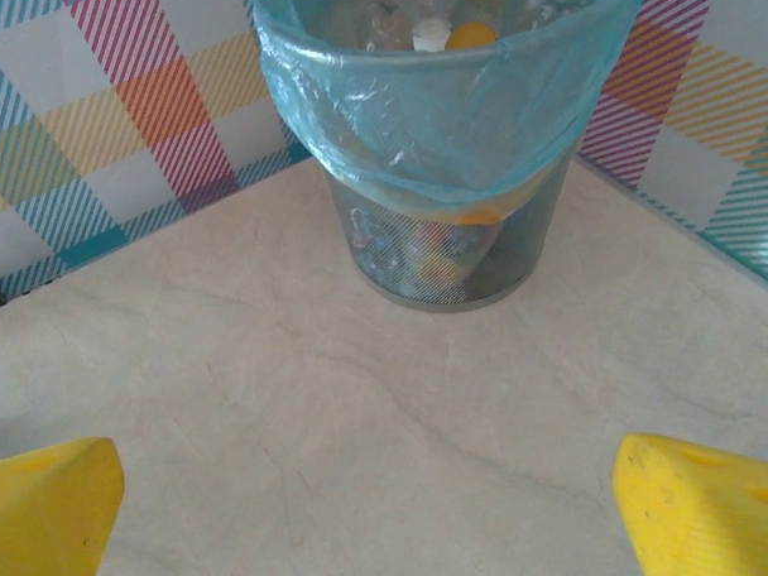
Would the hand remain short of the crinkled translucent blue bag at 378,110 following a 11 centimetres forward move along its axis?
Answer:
yes
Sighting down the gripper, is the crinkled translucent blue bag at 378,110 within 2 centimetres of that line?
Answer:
no
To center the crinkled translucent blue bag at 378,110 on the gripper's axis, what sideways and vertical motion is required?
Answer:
right by 1.0 centimetres; up by 2.9 centimetres
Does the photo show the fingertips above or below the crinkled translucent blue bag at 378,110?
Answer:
below
